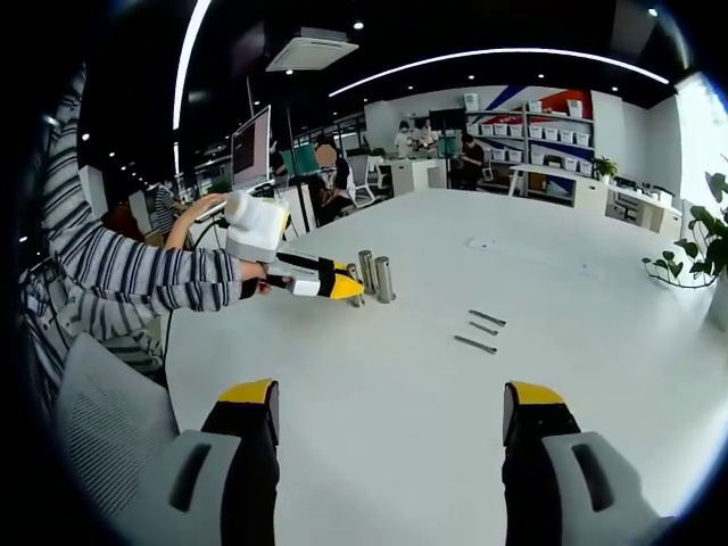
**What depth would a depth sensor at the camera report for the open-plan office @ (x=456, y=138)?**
Approximately 3.68 m.

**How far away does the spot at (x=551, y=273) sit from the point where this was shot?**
Approximately 0.35 m.

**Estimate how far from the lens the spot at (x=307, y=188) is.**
Approximately 2.16 m.

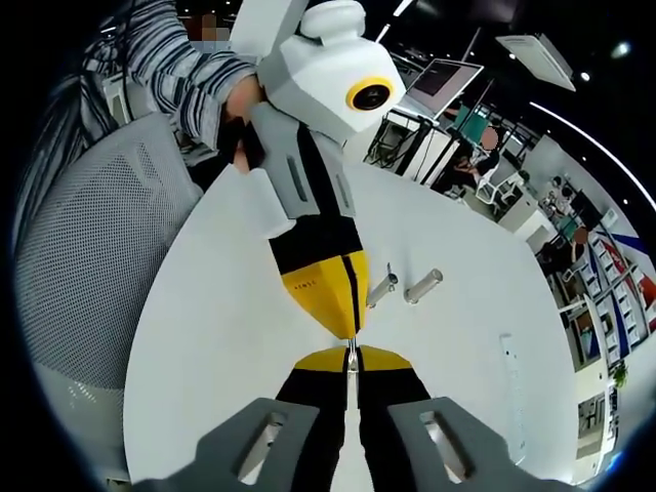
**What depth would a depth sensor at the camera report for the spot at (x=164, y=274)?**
Approximately 0.19 m.

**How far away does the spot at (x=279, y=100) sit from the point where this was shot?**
Approximately 0.09 m.

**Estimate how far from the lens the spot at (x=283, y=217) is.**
Approximately 0.09 m.

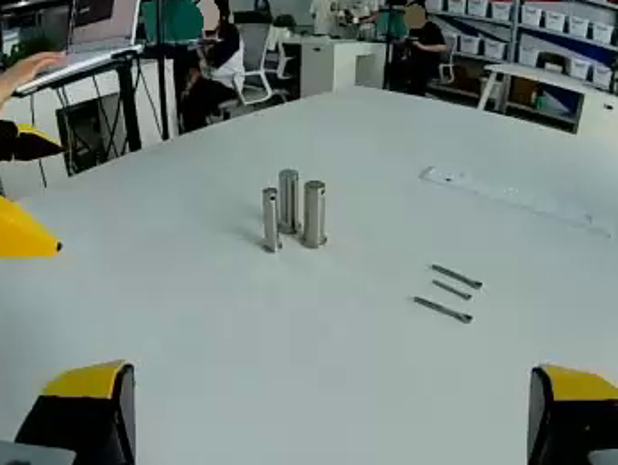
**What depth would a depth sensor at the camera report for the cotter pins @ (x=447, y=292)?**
Approximately 0.32 m.

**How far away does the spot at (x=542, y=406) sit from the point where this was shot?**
Approximately 0.08 m.

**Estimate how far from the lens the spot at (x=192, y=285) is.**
Approximately 0.33 m.

